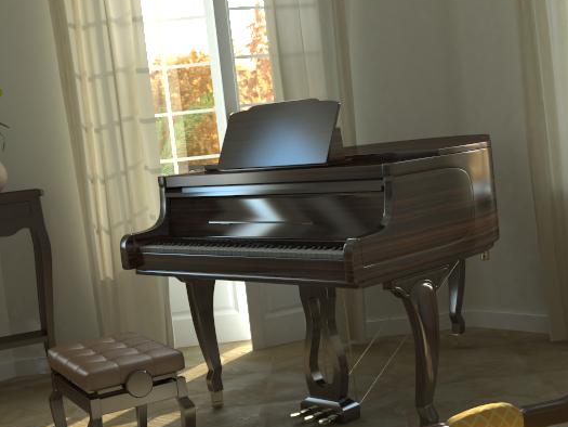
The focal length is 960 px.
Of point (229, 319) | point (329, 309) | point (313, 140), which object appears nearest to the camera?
point (313, 140)

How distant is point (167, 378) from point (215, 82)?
280cm

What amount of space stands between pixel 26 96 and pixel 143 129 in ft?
2.49

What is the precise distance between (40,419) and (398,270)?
2.32 metres

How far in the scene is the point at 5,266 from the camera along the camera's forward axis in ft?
19.5

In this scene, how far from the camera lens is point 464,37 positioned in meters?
5.57

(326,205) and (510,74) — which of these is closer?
(326,205)

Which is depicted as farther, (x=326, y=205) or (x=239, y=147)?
(x=239, y=147)

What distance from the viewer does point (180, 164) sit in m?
6.15

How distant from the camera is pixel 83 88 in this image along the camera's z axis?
564cm

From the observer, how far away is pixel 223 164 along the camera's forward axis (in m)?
4.37

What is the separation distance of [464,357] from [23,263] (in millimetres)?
2698

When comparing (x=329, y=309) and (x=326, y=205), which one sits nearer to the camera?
(x=326, y=205)

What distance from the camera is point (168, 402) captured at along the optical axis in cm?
498

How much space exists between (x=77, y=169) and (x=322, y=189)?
2.33 meters

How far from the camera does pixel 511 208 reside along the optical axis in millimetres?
5491

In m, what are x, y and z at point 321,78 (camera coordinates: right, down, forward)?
(0.22, -0.79, 5.59)

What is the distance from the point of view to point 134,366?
3476mm

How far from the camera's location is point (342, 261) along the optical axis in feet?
11.4

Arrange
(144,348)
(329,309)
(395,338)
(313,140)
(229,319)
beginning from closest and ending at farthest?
(144,348) < (313,140) < (329,309) < (395,338) < (229,319)

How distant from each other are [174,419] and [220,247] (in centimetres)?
101

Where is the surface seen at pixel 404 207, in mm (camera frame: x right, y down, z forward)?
(449, -22, 3562)

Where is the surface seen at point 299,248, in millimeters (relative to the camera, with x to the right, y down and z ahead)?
(61, 138, 3782)
